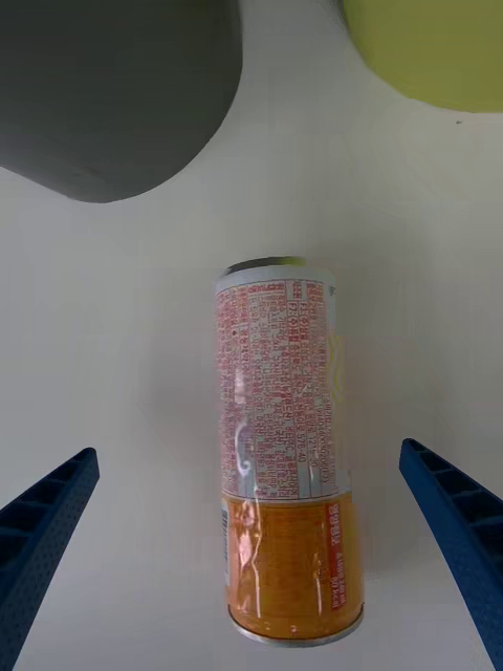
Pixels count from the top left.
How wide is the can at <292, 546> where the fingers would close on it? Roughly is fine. I'd estimate 5 cm.
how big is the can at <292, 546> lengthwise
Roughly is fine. around 13 cm
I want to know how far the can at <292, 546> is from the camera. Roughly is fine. Roughly 14 cm from the viewpoint.
